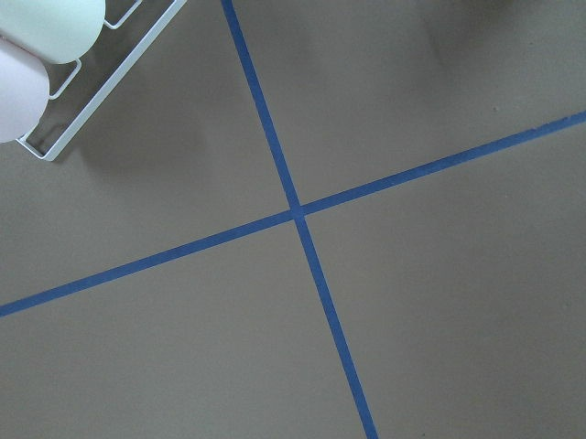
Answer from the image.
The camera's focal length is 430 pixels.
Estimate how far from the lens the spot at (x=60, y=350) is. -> 39.5 centimetres
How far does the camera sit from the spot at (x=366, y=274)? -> 39.2 centimetres
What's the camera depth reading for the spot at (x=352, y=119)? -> 39.6 centimetres
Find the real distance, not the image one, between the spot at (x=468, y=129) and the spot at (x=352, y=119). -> 10.7 centimetres
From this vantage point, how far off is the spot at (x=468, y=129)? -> 39.4 centimetres
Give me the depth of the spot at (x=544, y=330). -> 38.8 centimetres
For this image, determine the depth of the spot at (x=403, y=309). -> 39.1 centimetres
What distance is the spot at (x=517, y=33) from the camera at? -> 39.5 centimetres
